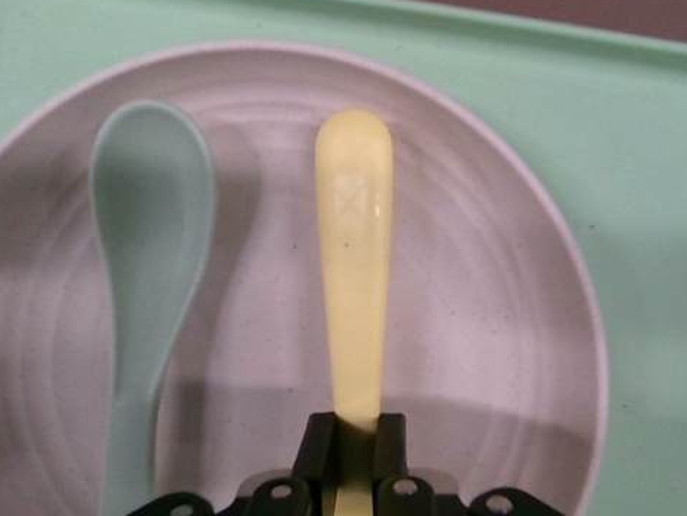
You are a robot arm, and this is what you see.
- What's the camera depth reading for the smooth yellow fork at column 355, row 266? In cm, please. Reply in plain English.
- The camera is 14.2 centimetres from the smooth yellow fork at column 355, row 266.
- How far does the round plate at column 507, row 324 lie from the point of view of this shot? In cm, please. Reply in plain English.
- It's 17.8 centimetres away.
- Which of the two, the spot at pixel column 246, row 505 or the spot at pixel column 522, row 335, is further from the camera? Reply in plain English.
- The spot at pixel column 522, row 335 is deeper.
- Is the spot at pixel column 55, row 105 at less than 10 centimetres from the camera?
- no
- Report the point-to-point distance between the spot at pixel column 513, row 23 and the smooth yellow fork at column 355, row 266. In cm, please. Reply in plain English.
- Straight line: 8.9 centimetres.
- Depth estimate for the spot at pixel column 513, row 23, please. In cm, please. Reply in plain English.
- 16.2 centimetres from the camera.
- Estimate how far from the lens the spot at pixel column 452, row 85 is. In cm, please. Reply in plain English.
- Close to 17.5 centimetres.
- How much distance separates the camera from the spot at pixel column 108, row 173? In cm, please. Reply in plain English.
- Around 16.2 centimetres.
